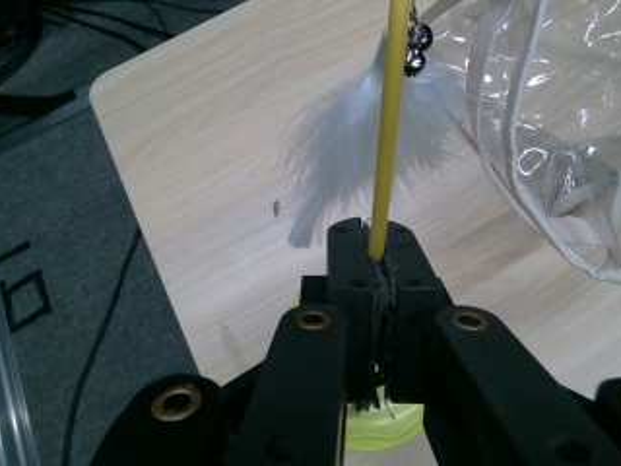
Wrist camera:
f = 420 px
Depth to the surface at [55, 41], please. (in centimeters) Estimated at 131.1 centimetres.
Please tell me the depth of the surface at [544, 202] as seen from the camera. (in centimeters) Close to 32.0 centimetres.
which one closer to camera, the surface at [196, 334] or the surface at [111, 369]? It looks like the surface at [196, 334] is nearer.
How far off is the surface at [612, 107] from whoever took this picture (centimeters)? 34.3 centimetres or so.
